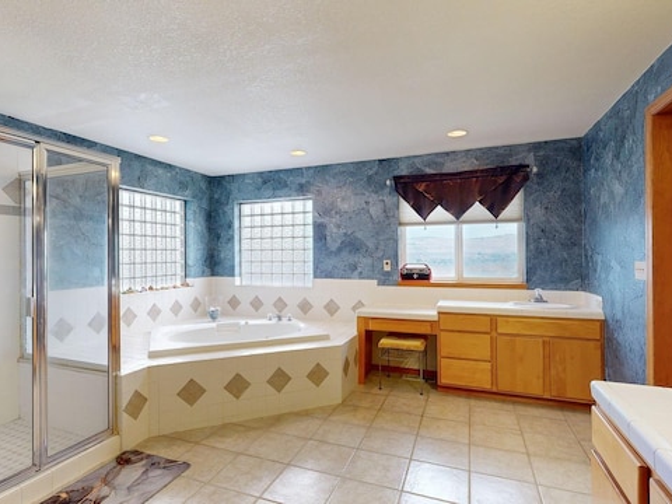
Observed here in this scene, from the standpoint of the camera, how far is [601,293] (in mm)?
3290

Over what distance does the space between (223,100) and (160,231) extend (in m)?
2.34

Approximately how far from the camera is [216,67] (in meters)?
2.10

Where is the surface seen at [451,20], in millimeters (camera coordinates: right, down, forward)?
(519, -1057, 1765)

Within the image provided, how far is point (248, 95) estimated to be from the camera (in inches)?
97.9

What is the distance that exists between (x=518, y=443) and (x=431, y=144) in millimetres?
2631

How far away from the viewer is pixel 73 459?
2177mm

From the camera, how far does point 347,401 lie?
3.40 meters

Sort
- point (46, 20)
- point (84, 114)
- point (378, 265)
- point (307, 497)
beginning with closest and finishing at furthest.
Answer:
1. point (46, 20)
2. point (307, 497)
3. point (84, 114)
4. point (378, 265)

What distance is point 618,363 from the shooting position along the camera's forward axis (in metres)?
2.91

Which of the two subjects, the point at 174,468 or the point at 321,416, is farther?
the point at 321,416

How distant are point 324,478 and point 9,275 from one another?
2.67m

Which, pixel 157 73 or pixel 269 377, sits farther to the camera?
pixel 269 377

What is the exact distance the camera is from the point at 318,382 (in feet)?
10.8

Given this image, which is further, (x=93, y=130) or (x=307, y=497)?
(x=93, y=130)

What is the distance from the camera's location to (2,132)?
190 cm

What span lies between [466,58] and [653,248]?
4.99 feet

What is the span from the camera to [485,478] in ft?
7.50

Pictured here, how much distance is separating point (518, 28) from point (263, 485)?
273 centimetres

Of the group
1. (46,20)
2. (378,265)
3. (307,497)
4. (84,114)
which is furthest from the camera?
(378,265)

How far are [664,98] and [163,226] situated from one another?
4.44 meters

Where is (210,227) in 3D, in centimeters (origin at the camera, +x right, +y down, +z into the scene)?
(-170, -33, 496)

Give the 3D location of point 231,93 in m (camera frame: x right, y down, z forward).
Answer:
(-0.69, -1.05, 2.43)
